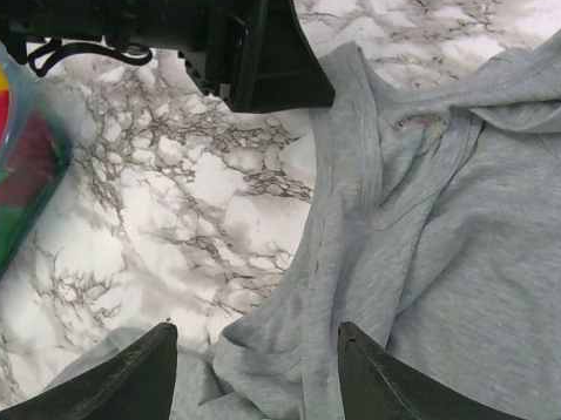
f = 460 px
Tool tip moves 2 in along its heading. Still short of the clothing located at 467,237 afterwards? Yes
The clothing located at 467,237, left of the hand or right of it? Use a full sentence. Horizontally, the clothing located at 467,237 is offset from the gripper to the right.
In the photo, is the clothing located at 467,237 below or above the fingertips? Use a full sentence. In the photo, the clothing located at 467,237 is above the fingertips.
